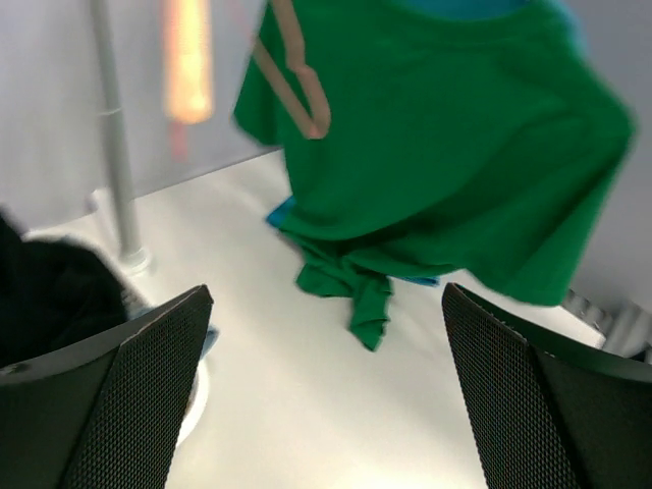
Okay, the point at 19,118 versus the point at 435,476: which one's closer to the camera?
point at 435,476
Out of the point at 26,229 and the point at 23,115, which one is the farther away?
point at 26,229
Is the camera more than 90 cm away from the point at 129,21?
No
How far is the point at 168,282 from me, looking through this camera, in centimeters? Leave out the unit.
58.1
Less than 100 cm between the lens and the point at 78,218?
Yes
